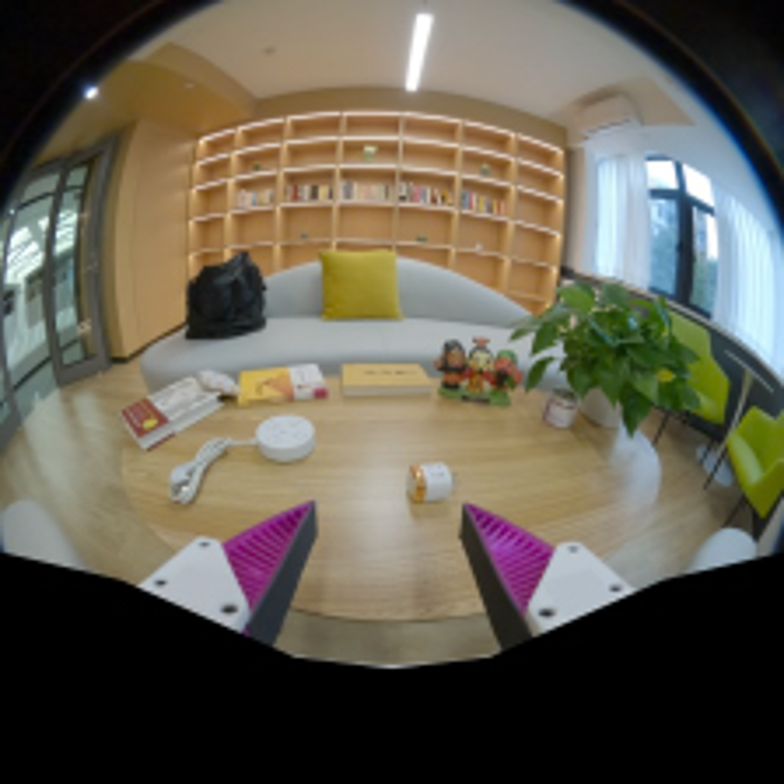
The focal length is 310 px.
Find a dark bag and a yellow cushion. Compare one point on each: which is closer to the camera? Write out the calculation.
Dark bag: at (225, 299), depth ~ 105.4 cm
Yellow cushion: at (362, 285), depth ~ 143.2 cm
Depths: 105.4 < 143.2
Closer: dark bag
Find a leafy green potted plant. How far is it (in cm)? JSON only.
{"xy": [621, 348], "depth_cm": 47.3}
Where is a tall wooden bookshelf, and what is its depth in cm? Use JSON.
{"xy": [481, 201], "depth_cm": 252.9}
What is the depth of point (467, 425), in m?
0.60
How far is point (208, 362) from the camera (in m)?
0.93
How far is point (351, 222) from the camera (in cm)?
260.0
